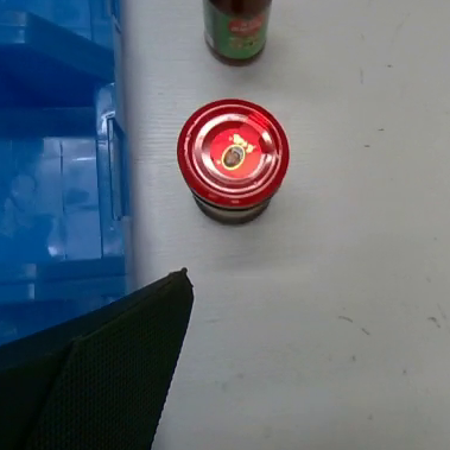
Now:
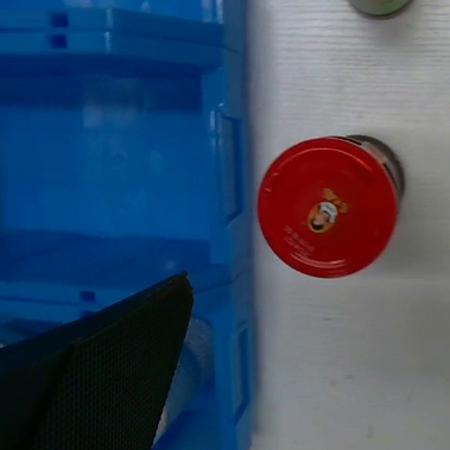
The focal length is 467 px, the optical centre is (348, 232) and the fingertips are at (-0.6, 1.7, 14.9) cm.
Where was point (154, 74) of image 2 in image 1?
[32, 100]
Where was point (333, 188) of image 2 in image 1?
[239, 134]
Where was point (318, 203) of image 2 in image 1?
[229, 146]
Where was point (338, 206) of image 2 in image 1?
[245, 147]
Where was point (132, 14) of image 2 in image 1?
[42, 21]
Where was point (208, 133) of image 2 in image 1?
[100, 137]
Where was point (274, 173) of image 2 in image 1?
[186, 138]
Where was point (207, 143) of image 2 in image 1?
[98, 145]
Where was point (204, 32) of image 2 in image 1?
[100, 52]
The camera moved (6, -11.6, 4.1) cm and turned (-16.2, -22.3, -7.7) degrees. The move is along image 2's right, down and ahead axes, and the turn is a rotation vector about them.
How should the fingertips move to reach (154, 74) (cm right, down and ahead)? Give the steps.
Same point in image 1: (32, 100)
Lens distortion: small
Corrected for the turn = (32, 100) rotated by (16.2, 22.3, 7.7) degrees = (255, -54)
Disparity in y = -54 - 74 = -128 px
Pixels from centre = -54 - 232 = -286 px
Depth = (focal length * move down - pixels from centre * move ahead) / disparity = (467 * (-11.6) - (-286) * 4.1) / (-128) = (-5417.2 - (-1172.6)) / (-128) = -4244.6 / (-128) = 33.2 cm
Right of the camera ~ -13.9 cm
Down from the camera ~ -11.4 cm
From the fingertips = (right, down, depth) - fingertips = (-13.9, -11.4, 33.2) - (-0.6, 1.7, 14.9) = (-13.3, -13.1, 18.3) cm
Between the fingers? no
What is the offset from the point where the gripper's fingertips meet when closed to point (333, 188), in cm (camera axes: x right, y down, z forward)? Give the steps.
Same point in image 1: (239, 134)
Lens distortion: small
Corrected for the turn = (239, 134) rotated by (16.2, 22.3, 7.7) degrees = (448, -19)
Disparity in y = -19 - 188 = -207 px
Pixels from centre = -19 - 232 = -251 px
Depth = (focal length * move down - pixels from centre * move ahead) / disparity = (467 * (-11.6) - (-251) * 4.1) / (-207) = (-5417.2 - (-1029.1)) / (-207) = -4388.1 / (-207) = 21.2 cm
Right of the camera = (x - centre x) * depth / focal length = (333 - 348) * 21.2 / 467 = -0.7 cm
Down from the camera = (y - centre y) * depth / focal length = (188 - 232) * 21.2 / 467 = -2.0 cm
From the fingertips = (right, down, depth) - fingertips = (-0.7, -2.0, 21.2) - (-0.6, 1.7, 14.9) = (-0.1, -3.7, 6.3) cm
Between the fingers? no
